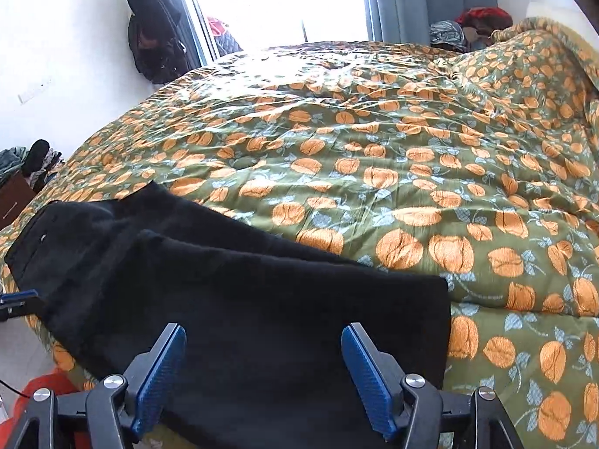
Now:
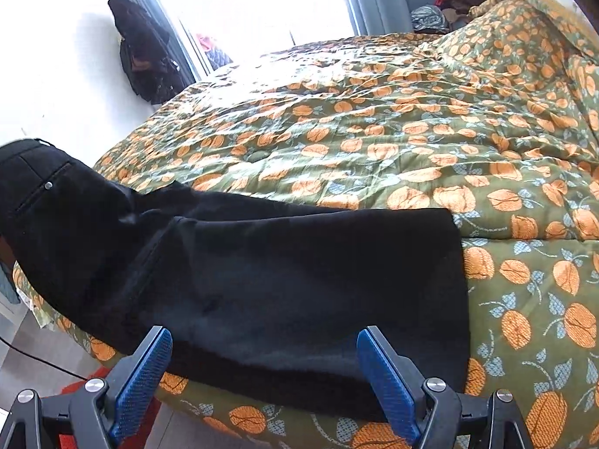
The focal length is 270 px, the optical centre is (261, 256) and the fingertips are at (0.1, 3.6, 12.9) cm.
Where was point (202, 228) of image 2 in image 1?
[169, 249]
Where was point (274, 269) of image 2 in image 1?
[238, 315]
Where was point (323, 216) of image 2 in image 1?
[300, 264]
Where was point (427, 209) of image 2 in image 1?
[419, 272]
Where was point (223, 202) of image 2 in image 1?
[197, 219]
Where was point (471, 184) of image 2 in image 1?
[472, 236]
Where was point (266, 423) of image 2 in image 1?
out of view
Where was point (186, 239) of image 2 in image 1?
[150, 260]
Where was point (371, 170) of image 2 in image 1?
[364, 201]
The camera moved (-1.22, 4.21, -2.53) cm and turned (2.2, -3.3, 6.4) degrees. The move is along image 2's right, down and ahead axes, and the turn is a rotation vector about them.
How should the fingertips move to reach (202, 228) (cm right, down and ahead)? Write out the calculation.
Same point in image 1: (169, 249)
Lens distortion: small
With the camera's turn undone = (169, 249) rotated by (-2.2, 3.3, -6.4) degrees = (186, 269)
Parallax in y = 269 - 228 = 41 px
Pixels from centre = 269 - 256 = 13 px
Depth = (focal length * move down - pixels from centre * move ahead) / parallax = (270 * 4.21 - 13 * (-2.53)) / 41 = (1136.7 - (-32.89)) / 41 = 1169.59 / 41 = 28.5 cm
Right of the camera = (x - centre x) * depth / focal length = (202 - 261) * 28.5 / 270 = -6.2 cm
Down from the camera = (y - centre y) * depth / focal length = (228 - 256) * 28.5 / 270 = -3.0 cm
From the fingertips = (right, down, depth) - fingertips = (-6.2, -3.0, 28.5) - (0.1, 3.6, 12.9) = (-6.3, -6.6, 15.6) cm
If I closed now, would that point be between the fingertips? no
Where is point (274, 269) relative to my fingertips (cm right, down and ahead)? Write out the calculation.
Same point in image 1: (238, 315)
Lens distortion: small
With the camera's turn undone = (238, 315) rotated by (-2.2, 3.3, -6.4) degrees = (261, 327)
Parallax in y = 327 - 269 = 58 px
Pixels from centre = 327 - 256 = 71 px
Depth = (focal length * move down - pixels from centre * move ahead) / parallax = (270 * 4.21 - 71 * (-2.53)) / 58 = (1136.7 - (-179.63)) / 58 = 1316.33 / 58 = 22.7 cm
Right of the camera = (x - centre x) * depth / focal length = (274 - 261) * 22.7 / 270 = 1.1 cm
Down from the camera = (y - centre y) * depth / focal length = (269 - 256) * 22.7 / 270 = 1.1 cm
From the fingertips = (right, down, depth) - fingertips = (1.1, 1.1, 22.7) - (0.1, 3.6, 12.9) = (1.0, -2.5, 9.8) cm
If I closed now, would that point be between the fingertips? no
